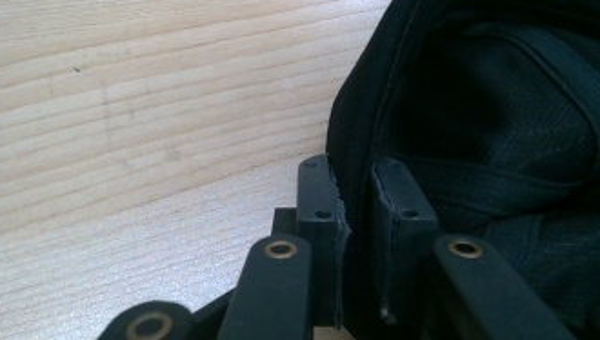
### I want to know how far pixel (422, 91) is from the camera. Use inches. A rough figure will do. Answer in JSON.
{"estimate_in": 6}

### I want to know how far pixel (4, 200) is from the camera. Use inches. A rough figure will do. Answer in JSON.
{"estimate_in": 5}

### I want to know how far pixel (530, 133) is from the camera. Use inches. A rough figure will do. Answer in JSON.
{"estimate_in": 4}

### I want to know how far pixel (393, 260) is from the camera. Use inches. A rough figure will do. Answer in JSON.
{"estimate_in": 3}

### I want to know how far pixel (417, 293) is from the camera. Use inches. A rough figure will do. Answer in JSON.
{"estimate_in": 3}

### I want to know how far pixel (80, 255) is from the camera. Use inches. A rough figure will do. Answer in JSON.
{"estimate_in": 5}

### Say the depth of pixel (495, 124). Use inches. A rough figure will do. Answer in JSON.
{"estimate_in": 5}

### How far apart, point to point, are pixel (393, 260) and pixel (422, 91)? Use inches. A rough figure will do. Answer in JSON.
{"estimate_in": 4}

